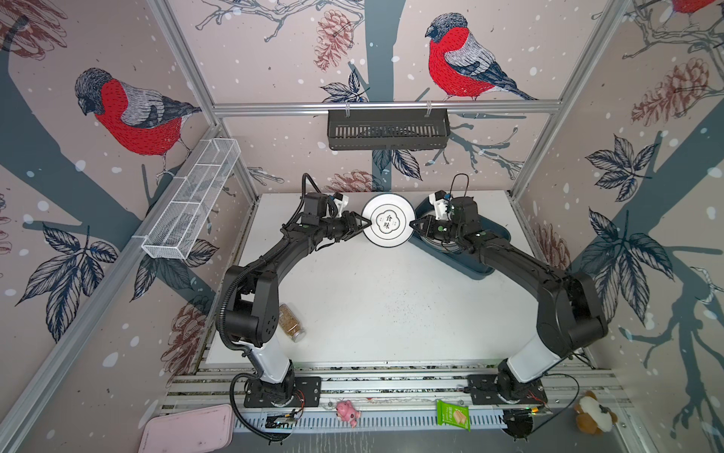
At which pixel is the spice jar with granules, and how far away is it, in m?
(289, 323), 0.823 m
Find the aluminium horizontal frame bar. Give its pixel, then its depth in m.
(344, 109), 0.914 m
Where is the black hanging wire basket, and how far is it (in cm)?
(348, 129), 95.4 cm
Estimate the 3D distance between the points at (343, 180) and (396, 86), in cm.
45.5
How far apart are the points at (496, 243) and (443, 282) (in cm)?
36.8
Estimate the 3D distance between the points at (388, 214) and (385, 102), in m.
0.397
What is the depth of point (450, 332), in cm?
85.6
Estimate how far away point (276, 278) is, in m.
0.490
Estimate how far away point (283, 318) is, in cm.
82.9
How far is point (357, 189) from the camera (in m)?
1.254
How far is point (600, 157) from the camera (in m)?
0.788
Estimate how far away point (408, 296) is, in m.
0.926
